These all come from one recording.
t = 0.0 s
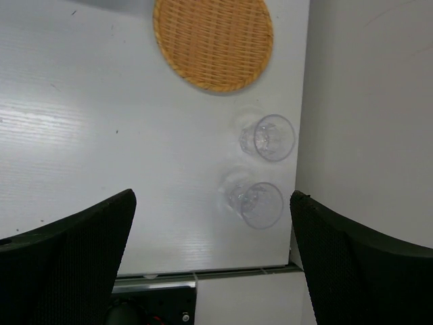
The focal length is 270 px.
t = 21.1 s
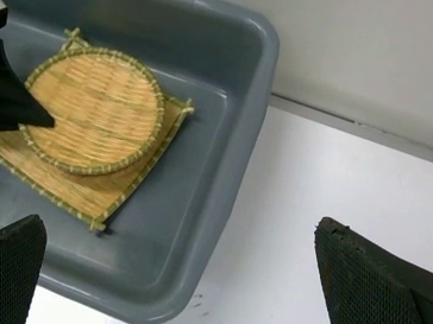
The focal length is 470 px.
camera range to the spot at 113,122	61 centimeters
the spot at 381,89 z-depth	62 centimeters
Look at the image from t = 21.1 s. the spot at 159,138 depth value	62 centimeters
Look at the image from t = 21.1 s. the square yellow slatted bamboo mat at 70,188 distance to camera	59 centimeters
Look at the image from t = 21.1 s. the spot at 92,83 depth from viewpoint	63 centimeters
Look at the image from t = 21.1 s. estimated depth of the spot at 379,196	66 centimeters
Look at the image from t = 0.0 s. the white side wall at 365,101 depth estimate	35 centimeters
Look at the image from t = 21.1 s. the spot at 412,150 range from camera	69 centimeters
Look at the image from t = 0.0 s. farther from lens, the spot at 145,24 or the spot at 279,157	the spot at 279,157
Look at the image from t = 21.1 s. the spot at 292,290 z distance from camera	60 centimeters
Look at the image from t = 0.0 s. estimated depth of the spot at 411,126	29 centimeters
